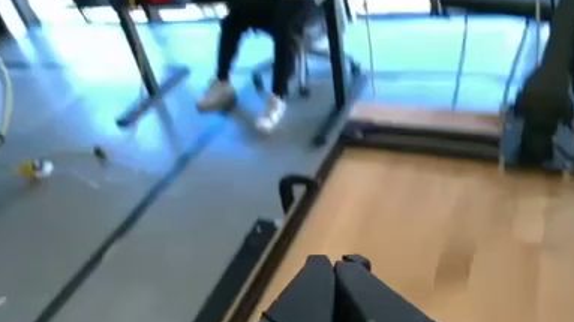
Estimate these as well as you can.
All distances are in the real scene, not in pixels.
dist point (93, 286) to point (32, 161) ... 1.12m.
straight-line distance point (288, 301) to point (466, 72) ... 2.97m.
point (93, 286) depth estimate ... 1.92m.
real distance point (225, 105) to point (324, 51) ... 0.69m.
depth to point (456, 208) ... 0.83m.
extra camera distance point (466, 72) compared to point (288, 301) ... 2.74m.
